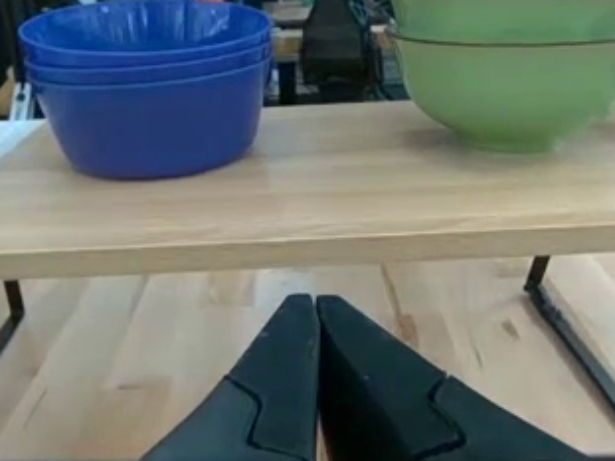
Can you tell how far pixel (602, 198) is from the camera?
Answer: 25.0 cm
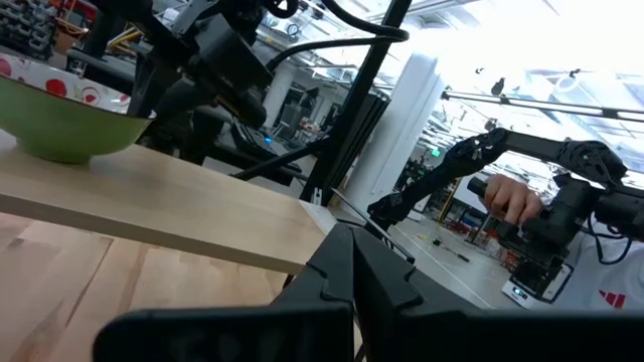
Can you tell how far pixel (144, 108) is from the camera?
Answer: 30.3 cm
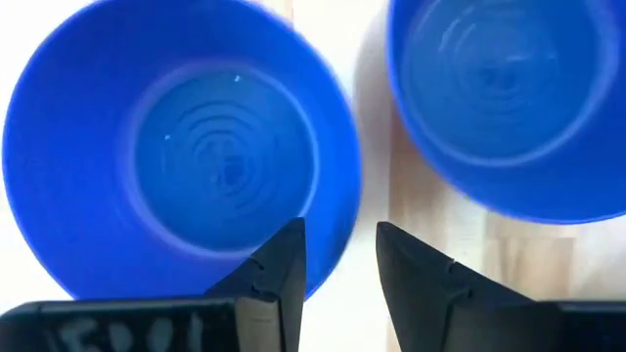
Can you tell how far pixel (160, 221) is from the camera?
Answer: 15.0 cm
